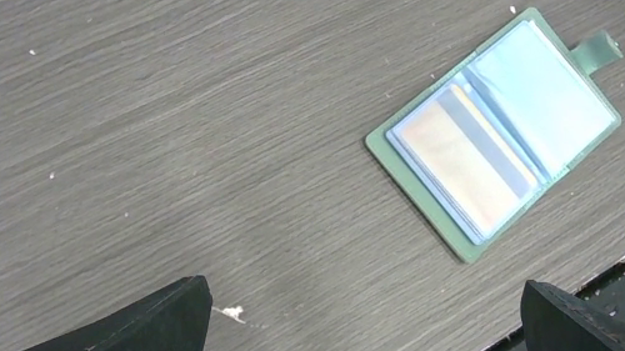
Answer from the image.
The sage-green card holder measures 10.1cm across.
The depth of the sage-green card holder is 35.2cm.
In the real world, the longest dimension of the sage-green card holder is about 16.9cm.
